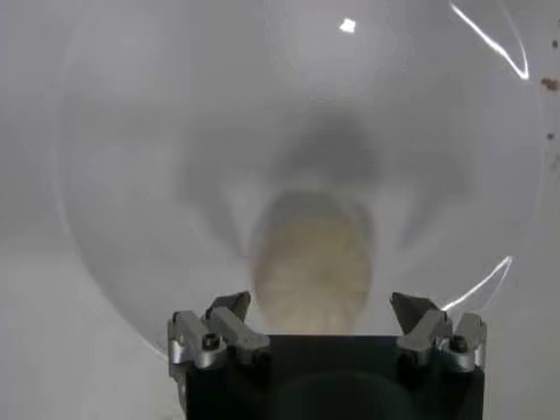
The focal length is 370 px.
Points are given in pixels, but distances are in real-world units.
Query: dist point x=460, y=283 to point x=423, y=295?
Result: It comes to 2.9cm.
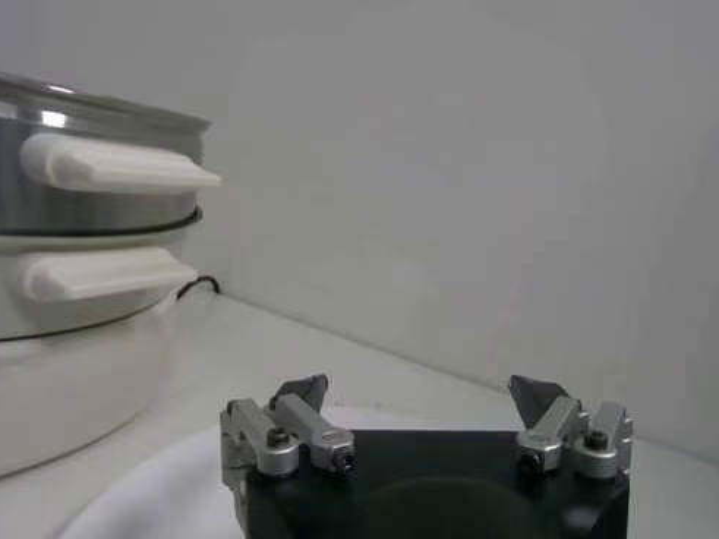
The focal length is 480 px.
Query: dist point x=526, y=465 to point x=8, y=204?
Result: It comes to 25.2cm.
